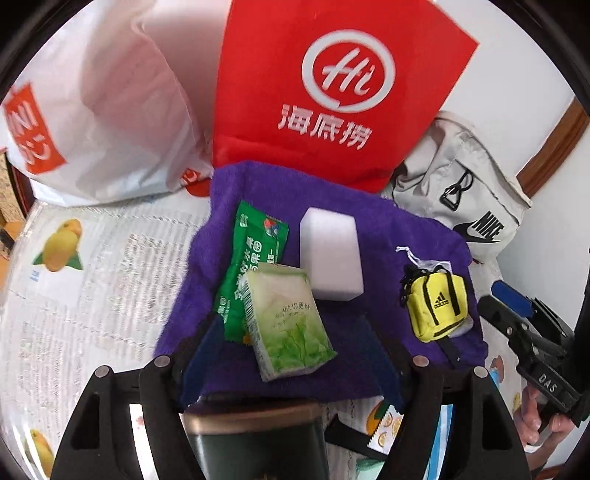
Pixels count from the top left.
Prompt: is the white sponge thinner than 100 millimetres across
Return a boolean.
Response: True

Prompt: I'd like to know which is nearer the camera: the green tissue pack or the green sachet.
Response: The green tissue pack.

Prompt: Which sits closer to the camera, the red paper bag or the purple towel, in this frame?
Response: The red paper bag.

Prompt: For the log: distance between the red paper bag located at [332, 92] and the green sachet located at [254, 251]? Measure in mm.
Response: 162 millimetres.

